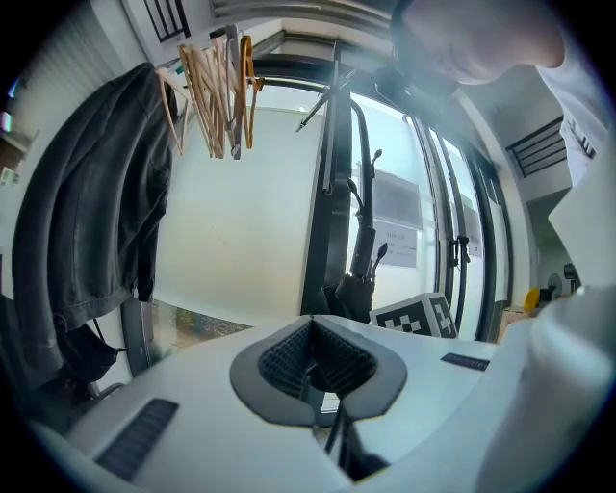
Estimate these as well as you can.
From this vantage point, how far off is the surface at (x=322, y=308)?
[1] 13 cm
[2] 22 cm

[2] 22 cm

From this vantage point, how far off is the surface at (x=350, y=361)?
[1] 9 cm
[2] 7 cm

[2] 7 cm

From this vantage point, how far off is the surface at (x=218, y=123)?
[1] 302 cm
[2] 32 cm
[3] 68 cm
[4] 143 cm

[2] 32 cm

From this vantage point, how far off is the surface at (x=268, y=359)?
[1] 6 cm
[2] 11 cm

[1] 6 cm

